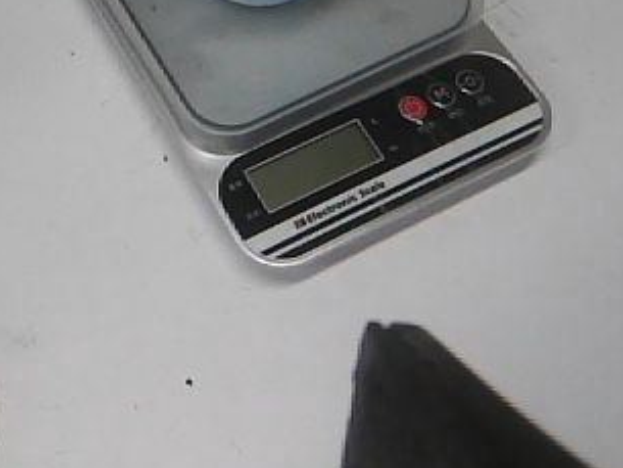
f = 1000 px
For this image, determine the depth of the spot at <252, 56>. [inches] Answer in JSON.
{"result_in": 15.8}

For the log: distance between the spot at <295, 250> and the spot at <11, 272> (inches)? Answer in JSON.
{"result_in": 4.4}

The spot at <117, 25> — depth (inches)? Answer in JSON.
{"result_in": 16.5}

